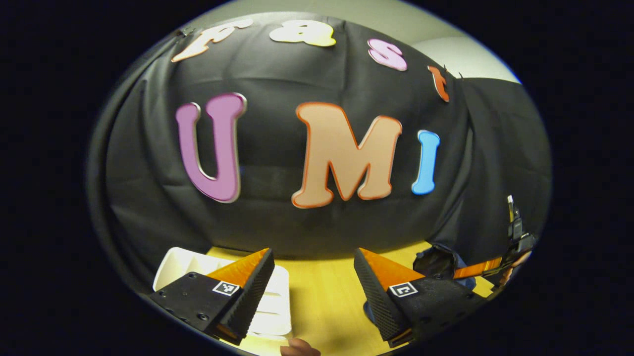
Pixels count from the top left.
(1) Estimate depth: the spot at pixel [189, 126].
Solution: 32.6 centimetres
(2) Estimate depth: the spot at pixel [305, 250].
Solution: 54.7 centimetres
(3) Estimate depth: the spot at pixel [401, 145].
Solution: 49.4 centimetres
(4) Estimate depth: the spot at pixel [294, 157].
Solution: 41.3 centimetres
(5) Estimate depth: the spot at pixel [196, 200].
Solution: 40.9 centimetres
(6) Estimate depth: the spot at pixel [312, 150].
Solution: 40.4 centimetres
